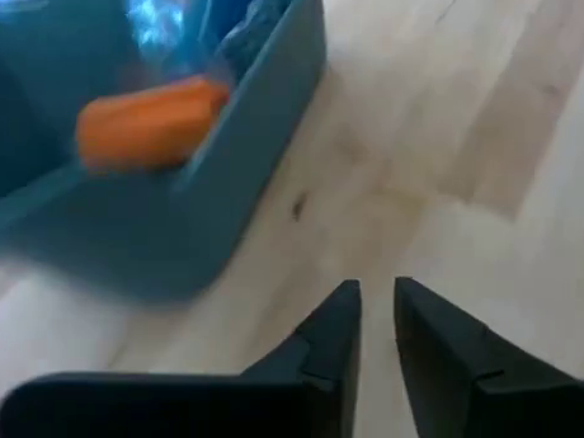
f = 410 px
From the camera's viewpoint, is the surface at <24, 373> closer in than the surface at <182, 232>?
Nope
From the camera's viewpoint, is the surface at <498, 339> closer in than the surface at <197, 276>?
Yep
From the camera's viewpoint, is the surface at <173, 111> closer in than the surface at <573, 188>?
Nope
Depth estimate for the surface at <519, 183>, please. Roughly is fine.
218 mm
